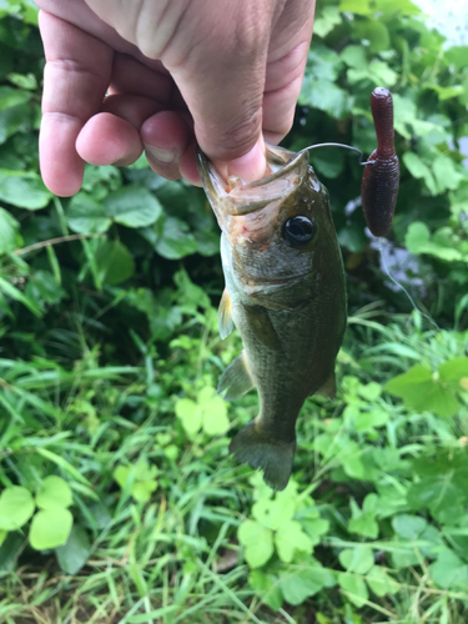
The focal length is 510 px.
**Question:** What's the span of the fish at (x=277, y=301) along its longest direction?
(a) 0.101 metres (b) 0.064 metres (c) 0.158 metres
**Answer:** (c) 0.158 metres

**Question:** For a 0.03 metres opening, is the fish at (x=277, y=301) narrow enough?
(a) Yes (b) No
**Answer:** (b) No

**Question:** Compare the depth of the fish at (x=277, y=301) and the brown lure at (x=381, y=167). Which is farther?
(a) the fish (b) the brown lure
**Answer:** (a) the fish

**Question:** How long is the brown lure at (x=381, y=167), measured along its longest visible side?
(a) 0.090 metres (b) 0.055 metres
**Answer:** (b) 0.055 metres

